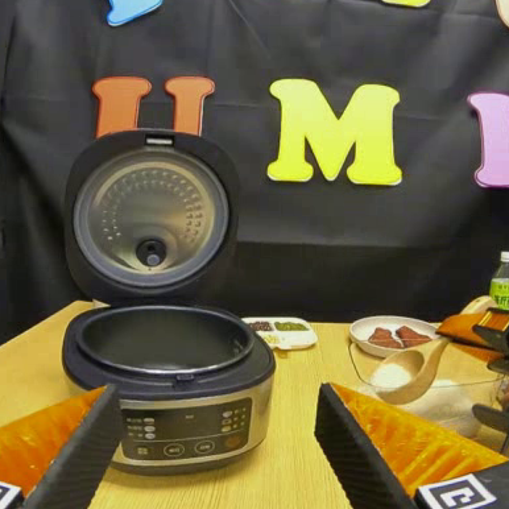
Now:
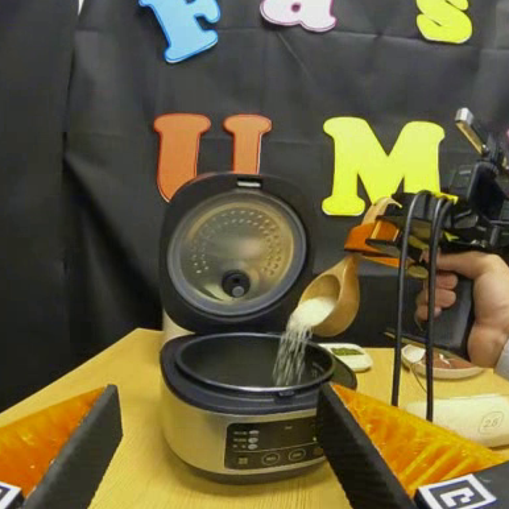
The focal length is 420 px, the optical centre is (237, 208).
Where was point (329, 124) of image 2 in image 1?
[276, 86]
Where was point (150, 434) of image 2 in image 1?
hidden
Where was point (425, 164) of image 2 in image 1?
[378, 128]
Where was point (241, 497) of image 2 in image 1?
[150, 490]
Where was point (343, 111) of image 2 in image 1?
[291, 73]
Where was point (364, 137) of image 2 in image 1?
[313, 100]
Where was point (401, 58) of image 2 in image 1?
[355, 21]
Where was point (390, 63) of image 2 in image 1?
[344, 26]
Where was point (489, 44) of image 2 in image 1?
[451, 8]
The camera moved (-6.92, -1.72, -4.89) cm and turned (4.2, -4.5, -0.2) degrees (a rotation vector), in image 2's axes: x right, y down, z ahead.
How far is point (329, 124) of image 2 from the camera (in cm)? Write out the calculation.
Same point in image 1: (276, 86)
Lens distortion: too large to triangulate
Depth ≈ 110.7 cm
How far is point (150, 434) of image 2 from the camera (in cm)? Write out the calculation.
Same point in image 1: hidden, so can't triangulate
Depth ≈ 49.3 cm
